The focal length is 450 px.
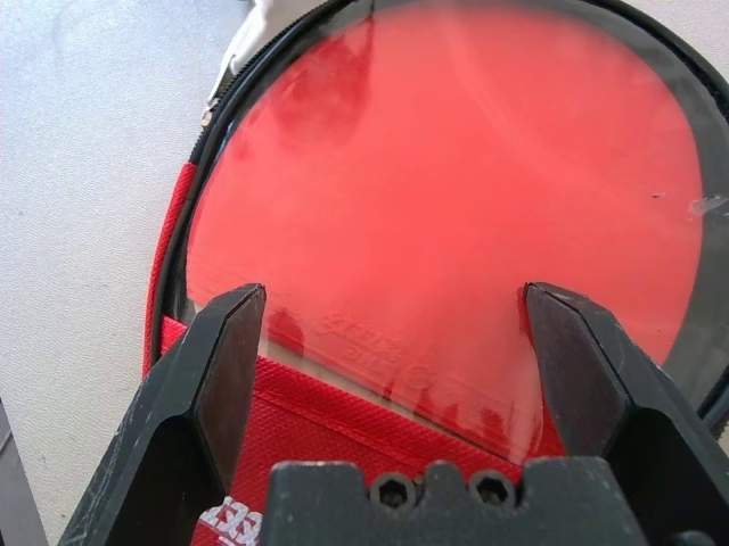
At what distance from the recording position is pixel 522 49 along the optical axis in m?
0.15

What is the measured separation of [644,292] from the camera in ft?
0.41

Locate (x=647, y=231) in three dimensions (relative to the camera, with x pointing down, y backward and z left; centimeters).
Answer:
(-1.2, -13.1, -8.5)

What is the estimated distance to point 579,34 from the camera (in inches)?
6.08

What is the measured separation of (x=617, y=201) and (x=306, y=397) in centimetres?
10.9

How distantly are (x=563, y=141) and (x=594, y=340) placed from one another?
0.08 meters

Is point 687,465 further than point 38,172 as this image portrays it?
No

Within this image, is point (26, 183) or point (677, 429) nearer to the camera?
point (677, 429)

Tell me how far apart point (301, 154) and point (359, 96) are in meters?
0.03

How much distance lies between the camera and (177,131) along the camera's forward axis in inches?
6.99

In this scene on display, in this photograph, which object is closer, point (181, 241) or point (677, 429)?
point (677, 429)

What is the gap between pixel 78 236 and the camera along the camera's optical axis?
0.548ft

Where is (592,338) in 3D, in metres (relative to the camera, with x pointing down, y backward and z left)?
(0.013, -0.089, -0.047)

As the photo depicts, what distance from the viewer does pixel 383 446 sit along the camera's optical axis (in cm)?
11.5

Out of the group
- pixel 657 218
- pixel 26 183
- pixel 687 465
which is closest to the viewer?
pixel 687 465

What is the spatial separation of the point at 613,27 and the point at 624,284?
0.09 meters

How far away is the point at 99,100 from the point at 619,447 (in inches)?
8.71

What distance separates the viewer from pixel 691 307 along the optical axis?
123 mm

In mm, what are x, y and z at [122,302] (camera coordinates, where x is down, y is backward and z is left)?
(10, -154, 81)

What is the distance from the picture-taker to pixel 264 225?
14.7cm

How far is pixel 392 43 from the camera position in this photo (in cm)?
16.7

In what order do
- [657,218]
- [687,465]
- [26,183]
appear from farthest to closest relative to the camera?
[26,183] > [657,218] > [687,465]

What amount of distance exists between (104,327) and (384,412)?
101 mm
